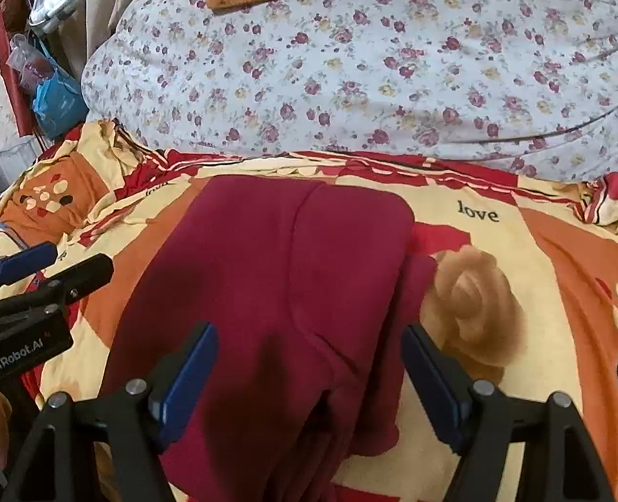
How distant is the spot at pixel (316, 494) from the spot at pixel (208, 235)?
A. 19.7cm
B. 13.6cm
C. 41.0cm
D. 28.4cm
A
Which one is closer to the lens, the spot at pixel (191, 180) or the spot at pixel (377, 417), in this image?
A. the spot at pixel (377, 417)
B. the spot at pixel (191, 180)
A
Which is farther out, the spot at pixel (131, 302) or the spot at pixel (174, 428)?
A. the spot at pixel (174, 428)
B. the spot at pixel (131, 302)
B
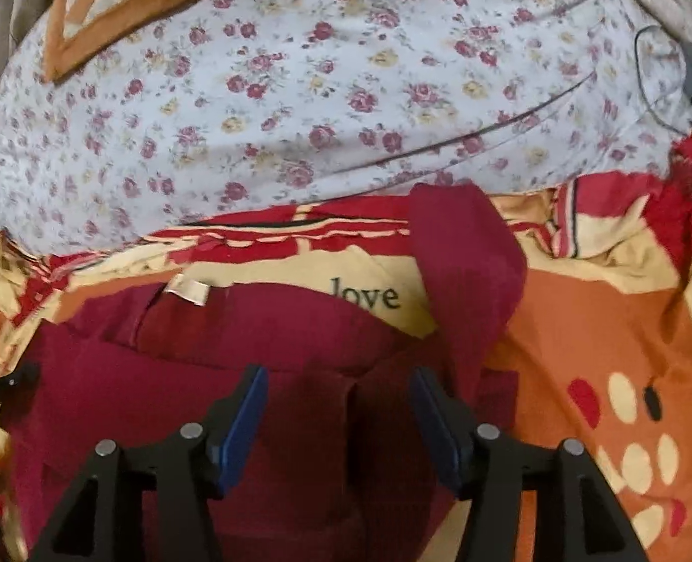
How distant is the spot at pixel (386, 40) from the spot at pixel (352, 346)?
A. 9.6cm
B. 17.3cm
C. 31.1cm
C
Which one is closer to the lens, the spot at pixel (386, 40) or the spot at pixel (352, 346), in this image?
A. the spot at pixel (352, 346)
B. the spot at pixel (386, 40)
A
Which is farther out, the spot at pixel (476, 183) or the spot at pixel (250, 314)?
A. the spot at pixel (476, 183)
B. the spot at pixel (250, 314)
A
